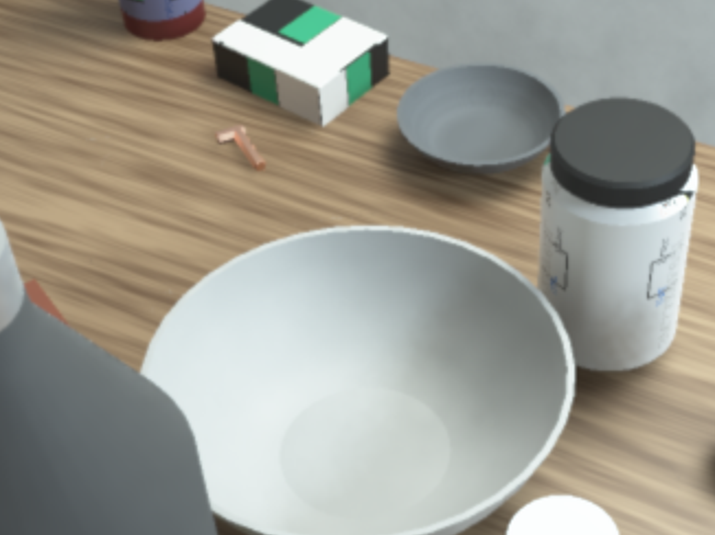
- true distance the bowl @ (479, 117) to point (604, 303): 21.6 cm
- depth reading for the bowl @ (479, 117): 83.6 cm
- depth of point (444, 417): 66.7 cm
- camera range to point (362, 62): 84.9 cm
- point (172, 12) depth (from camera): 90.5 cm
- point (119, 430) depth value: 33.6 cm
